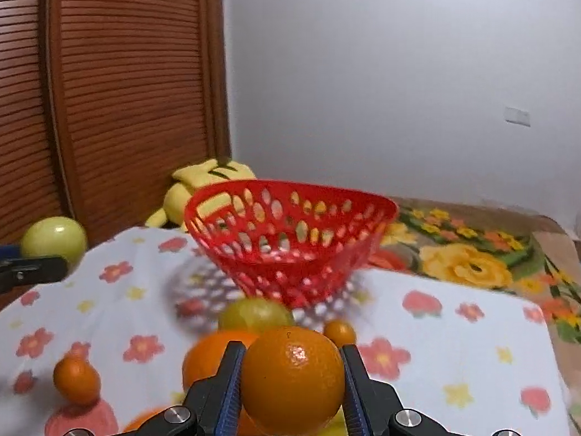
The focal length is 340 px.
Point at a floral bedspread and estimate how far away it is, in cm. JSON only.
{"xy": [495, 249], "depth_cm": 103.9}
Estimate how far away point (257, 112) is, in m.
2.21
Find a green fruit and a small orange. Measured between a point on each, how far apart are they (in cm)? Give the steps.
Green fruit: pixel (249, 314), depth ~ 28.1 cm
Small orange: pixel (292, 369), depth ~ 9.5 cm
Difference in the image plane ~ 3.7 cm
Depth difference = 28.1 - 9.5 = 18.6 cm
Total distance = sqrt(difference in the image plane**2 + depth difference**2) = sqrt(3.7**2 + 18.6**2) = 19.0 cm
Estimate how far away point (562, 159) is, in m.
1.54
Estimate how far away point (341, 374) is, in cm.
10.2
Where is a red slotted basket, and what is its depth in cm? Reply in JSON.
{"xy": [289, 244], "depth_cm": 48.8}
